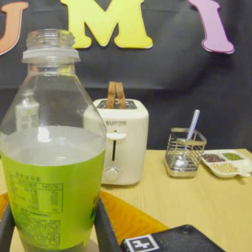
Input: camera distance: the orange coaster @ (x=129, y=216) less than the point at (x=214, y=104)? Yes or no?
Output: Yes
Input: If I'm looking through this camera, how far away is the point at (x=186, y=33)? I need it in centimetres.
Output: 59.8 centimetres
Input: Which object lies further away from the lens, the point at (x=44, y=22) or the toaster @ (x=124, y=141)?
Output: The point at (x=44, y=22)
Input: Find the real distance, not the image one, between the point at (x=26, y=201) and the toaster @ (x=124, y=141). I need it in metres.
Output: 0.286 metres
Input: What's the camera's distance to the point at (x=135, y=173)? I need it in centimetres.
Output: 39.2 centimetres
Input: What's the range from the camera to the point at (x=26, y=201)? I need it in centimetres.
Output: 8.7 centimetres
